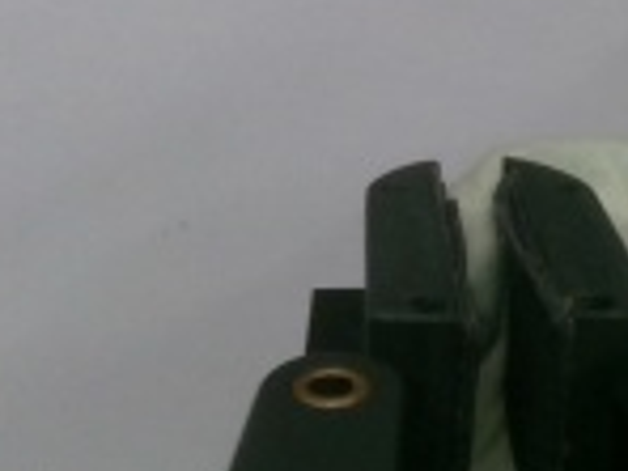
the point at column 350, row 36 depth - 34.2 centimeters.
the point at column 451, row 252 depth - 8.9 centimeters.
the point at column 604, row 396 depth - 7.6 centimeters.
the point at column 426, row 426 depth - 8.0 centimeters.
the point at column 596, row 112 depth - 32.5 centimeters.
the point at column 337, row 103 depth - 32.1 centimeters.
